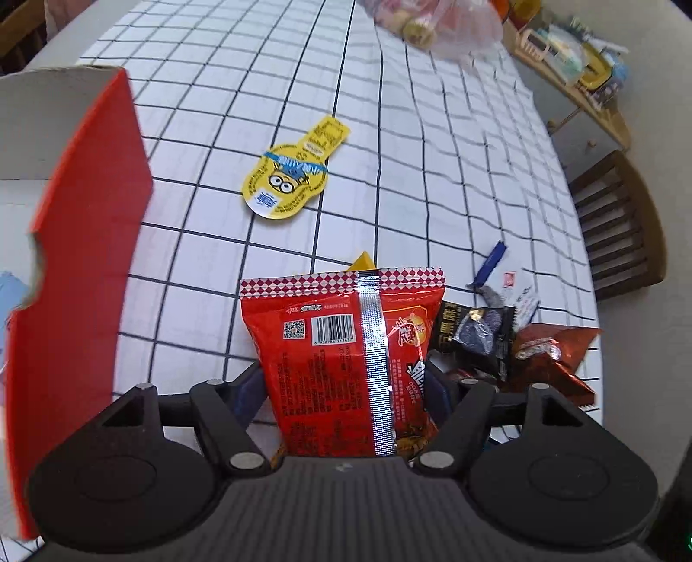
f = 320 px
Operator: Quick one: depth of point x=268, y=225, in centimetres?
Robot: 21.7 cm
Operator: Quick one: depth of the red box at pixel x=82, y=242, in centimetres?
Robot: 10.8 cm
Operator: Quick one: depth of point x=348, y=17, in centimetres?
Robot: 34.8 cm
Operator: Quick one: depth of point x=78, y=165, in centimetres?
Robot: 9.1 cm
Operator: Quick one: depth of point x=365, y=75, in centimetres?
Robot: 30.6 cm
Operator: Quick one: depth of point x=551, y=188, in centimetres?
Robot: 36.7 cm
